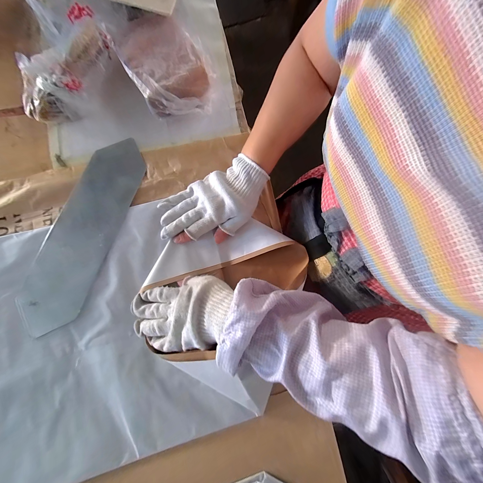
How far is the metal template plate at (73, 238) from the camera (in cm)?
33.7
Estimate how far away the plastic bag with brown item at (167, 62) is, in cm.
36.7
